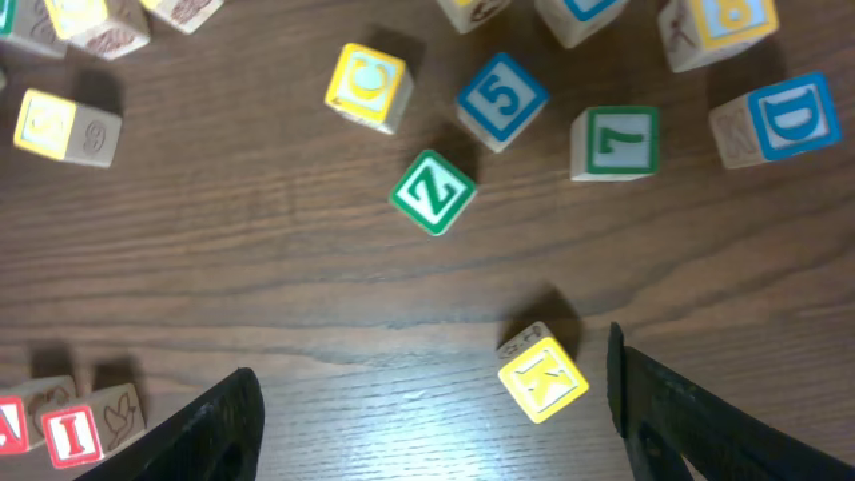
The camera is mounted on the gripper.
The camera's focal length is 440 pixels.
<question>Tell me how wide the yellow block at (541,378) is. I need it in mm. Format: JSON</question>
<answer>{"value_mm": 30}</answer>
<question>Tell me how wide the green-edged block at (432,195) is. I need it in mm. Format: JSON</question>
<answer>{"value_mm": 30}</answer>
<question>Estimate the distance from the camera to the yellow block at (541,378). I need it in mm. Format: JSON</question>
<answer>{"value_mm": 195}</answer>
